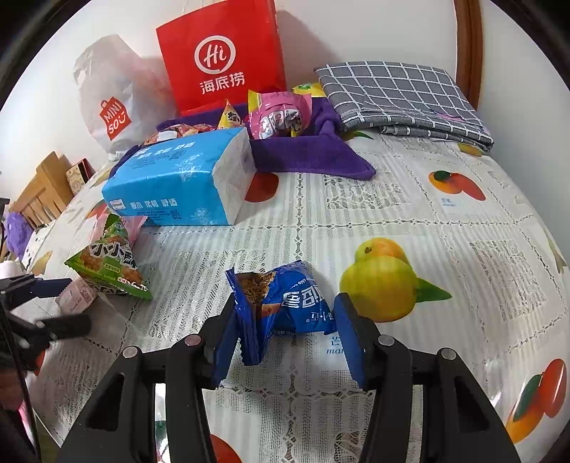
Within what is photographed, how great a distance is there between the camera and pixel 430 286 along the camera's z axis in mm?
123

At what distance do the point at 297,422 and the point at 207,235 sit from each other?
153mm

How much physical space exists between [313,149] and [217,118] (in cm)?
27.9

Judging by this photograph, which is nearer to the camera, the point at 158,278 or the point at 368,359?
the point at 368,359

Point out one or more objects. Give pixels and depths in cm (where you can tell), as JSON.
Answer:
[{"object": "crumpled blue snack packet", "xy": [285, 299], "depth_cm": 10.8}, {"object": "purple cloth basket", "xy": [302, 153], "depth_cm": 21.1}, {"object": "folded grey checked cloth", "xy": [402, 96], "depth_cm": 31.1}, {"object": "blue tissue pack", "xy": [178, 181], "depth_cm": 15.2}, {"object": "red paper bag", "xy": [221, 60], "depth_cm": 28.8}, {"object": "white plastic bag", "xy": [110, 107]}]

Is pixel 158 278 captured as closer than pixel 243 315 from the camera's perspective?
No

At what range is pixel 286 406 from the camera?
3.50 inches

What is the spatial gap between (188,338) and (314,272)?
0.090 m

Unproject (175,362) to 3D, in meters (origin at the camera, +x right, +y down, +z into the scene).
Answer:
(-0.040, 0.041, 0.060)

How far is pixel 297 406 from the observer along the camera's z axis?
0.088 m

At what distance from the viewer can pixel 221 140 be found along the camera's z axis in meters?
0.170

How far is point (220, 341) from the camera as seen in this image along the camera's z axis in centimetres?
7.5

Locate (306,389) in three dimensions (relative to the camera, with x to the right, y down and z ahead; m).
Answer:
(0.009, 0.075, 0.094)

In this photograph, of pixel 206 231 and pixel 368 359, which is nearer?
pixel 368 359

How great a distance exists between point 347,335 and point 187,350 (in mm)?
67

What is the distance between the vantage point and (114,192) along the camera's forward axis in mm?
168

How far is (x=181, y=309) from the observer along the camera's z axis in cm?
13.1

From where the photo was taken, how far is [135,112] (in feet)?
1.051
